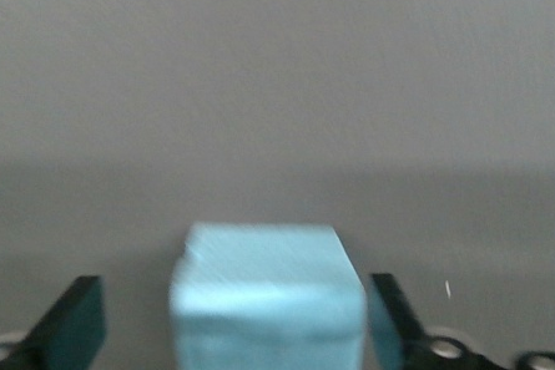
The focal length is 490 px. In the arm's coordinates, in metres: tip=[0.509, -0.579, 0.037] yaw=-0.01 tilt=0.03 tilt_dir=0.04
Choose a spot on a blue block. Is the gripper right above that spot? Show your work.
Blue block: at (262, 322)
Going straight down, the gripper lands at: (237, 308)
Error right in the image ≈ 0.009 m
Error up in the image ≈ -0.002 m
Image right, in the arm's axes = (cos(yaw), sin(yaw)) = (cos(-0.01), sin(-0.01)) = (1.000, -0.010)
Image up, in the arm's axes = (-sin(yaw), cos(yaw)) = (0.010, 1.000)
Move = error right * image right + error up * image up = 0.009 * (1.000, -0.010) + (-0.002) * (0.010, 1.000) = (0.009, -0.002) m
New position = tip + move = (0.509, -0.579) + (0.009, -0.002) = (0.518, -0.581) m
Length of the move = sqrt(0.009^2 + (-0.002)^2) = 0.009 m
Lined up (within 0.02 m)? 0.009 < 0.02, so yes
